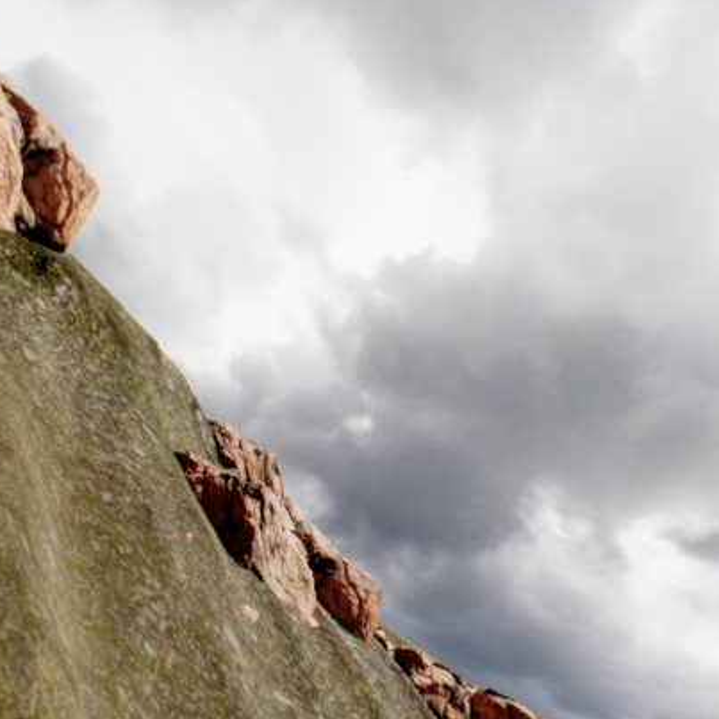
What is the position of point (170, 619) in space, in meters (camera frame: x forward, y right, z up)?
(25.90, -9.45, -12.98)

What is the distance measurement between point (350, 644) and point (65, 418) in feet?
99.4

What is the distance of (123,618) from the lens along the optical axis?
23.1 metres

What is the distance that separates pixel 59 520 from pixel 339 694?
78.7ft

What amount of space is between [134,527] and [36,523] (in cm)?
1200

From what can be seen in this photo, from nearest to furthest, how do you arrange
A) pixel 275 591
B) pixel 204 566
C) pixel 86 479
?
pixel 86 479, pixel 204 566, pixel 275 591

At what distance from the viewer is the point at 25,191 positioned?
50.4m

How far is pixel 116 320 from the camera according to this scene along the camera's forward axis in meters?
55.5

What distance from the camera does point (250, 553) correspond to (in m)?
43.3

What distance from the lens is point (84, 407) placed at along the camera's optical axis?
3830cm

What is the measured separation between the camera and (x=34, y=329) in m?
39.0

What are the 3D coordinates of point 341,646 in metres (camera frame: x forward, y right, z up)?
(44.60, -1.61, -23.87)

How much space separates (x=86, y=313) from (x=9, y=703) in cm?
4167

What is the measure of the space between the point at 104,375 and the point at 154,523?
1782 cm

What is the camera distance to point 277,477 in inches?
2926

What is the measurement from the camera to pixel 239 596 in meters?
36.8

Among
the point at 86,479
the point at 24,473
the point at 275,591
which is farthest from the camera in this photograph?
the point at 275,591

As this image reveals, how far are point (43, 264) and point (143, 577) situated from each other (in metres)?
31.9

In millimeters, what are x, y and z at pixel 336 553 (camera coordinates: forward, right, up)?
(55172, -2563, -19661)

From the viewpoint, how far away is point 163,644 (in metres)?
24.0

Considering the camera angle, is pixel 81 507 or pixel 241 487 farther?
pixel 241 487

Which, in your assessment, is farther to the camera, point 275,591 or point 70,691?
point 275,591

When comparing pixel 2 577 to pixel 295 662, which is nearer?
pixel 2 577
